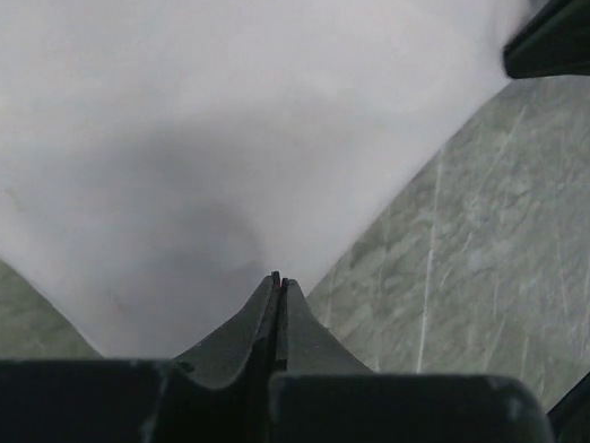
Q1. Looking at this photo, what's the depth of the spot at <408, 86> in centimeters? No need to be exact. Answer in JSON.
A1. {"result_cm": 20}

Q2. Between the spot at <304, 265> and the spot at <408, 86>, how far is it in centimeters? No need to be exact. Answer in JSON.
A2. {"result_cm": 9}

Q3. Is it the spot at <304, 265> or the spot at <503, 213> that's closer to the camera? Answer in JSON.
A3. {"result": "spot at <304, 265>"}

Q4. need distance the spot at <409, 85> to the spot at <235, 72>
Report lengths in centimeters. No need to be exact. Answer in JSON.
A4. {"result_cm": 8}

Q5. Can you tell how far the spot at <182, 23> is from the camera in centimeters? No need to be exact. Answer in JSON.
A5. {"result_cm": 16}

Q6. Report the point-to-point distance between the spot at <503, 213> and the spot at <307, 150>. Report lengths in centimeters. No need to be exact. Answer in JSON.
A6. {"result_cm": 20}

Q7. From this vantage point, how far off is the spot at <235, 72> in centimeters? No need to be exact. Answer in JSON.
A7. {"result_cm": 17}

